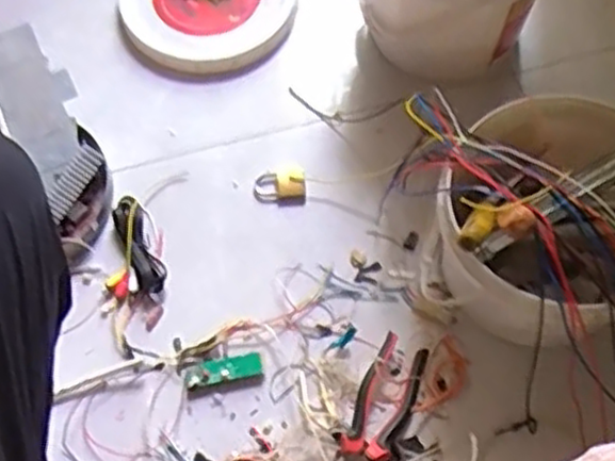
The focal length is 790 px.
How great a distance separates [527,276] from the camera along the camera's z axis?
0.83 metres

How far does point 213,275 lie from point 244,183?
0.386 ft

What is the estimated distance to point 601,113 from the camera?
2.636 ft

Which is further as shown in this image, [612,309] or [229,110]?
[229,110]

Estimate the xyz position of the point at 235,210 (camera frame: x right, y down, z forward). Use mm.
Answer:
(-84, -23, 924)

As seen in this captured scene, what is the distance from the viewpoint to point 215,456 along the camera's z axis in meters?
0.80

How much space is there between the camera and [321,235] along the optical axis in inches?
35.64

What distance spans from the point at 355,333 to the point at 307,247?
123 millimetres

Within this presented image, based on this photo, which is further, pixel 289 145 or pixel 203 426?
pixel 289 145

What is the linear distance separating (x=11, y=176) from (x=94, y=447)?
1.331ft

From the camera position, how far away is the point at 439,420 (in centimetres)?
80.5

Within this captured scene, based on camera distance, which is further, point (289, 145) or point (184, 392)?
point (289, 145)

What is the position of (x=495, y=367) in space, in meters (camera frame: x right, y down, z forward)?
(0.196, 0.143, 0.816)

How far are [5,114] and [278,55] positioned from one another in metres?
0.33

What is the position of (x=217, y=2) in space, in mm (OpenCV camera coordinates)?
(-117, -299, 1057)

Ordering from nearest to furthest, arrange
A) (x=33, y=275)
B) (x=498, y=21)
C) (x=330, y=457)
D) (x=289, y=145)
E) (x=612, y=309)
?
(x=33, y=275) < (x=612, y=309) < (x=330, y=457) < (x=498, y=21) < (x=289, y=145)

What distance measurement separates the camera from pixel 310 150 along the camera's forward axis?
95.2 cm

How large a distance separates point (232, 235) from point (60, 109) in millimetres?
259

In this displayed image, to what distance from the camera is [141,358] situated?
33.13 inches

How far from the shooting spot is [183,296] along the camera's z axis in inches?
34.47

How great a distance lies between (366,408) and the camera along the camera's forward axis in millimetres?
804

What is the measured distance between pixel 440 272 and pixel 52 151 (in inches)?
18.53

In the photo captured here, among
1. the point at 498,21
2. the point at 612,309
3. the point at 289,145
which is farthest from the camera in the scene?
the point at 289,145
